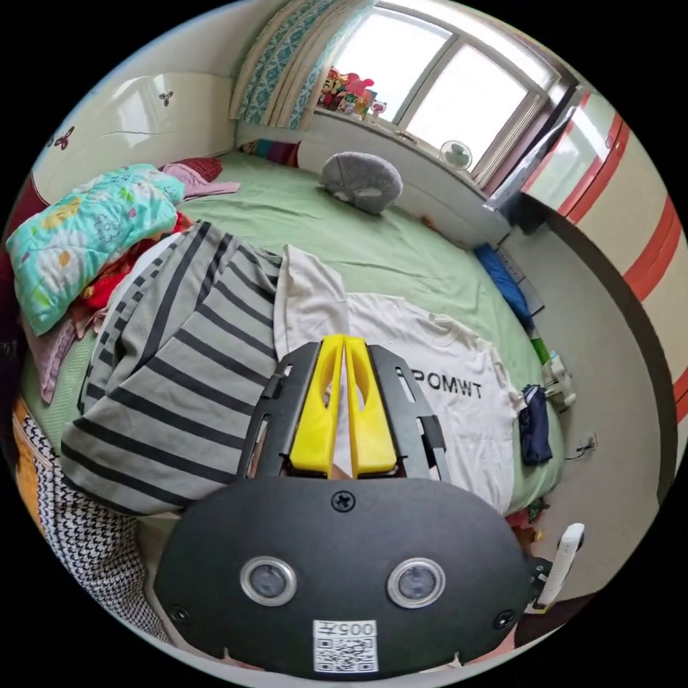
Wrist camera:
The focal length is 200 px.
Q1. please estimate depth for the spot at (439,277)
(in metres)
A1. 0.956 metres

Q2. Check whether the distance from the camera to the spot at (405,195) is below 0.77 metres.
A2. no

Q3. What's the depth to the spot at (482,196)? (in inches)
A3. 47.3 inches

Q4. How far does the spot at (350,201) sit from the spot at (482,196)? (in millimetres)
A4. 1227 millimetres

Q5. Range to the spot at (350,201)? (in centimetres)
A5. 106.1 centimetres

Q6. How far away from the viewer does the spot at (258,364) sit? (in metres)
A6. 0.261 metres

